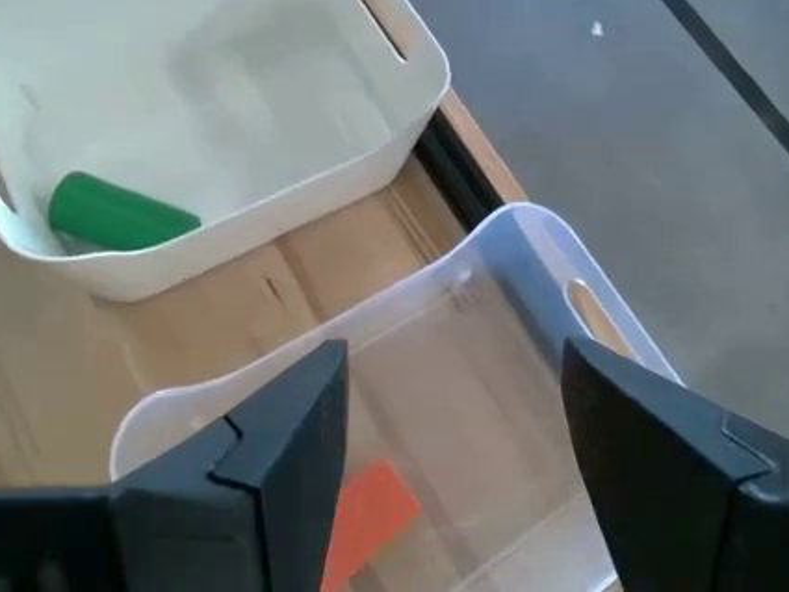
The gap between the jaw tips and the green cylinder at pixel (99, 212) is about 9.0 inches.
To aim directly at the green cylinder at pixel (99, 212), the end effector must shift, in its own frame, down.
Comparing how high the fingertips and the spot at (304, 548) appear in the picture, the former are higher.
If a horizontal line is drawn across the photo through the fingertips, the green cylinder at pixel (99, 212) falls above it.
